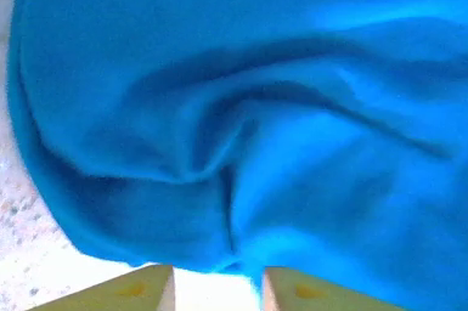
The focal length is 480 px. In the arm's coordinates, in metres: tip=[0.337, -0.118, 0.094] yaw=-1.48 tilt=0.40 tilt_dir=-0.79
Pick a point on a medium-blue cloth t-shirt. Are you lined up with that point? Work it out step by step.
Medium-blue cloth t-shirt: at (306, 46)
Going straight down, the gripper lands at: (158, 184)
Error right in the picture ≈ 0.047 m
Error up in the picture ≈ 0.043 m
Picture right, in the arm's axes = (cos(yaw), sin(yaw)) = (cos(-1.48), sin(-1.48)) = (0.091, -0.996)
Picture up, in the arm's axes = (-sin(yaw), cos(yaw)) = (0.996, 0.091)
Move = error right × picture right + error up × picture up = 0.047 × (0.091, -0.996) + 0.043 × (0.996, 0.091) = (0.047, -0.043) m
New position = tip + move = (0.337, -0.118) + (0.047, -0.043) = (0.384, -0.161) m
Length of the move = √(0.047² + (-0.043)²) = 0.064 m
Lined up (within 0.02 m)? 0.064 ≥ 0.02, so no
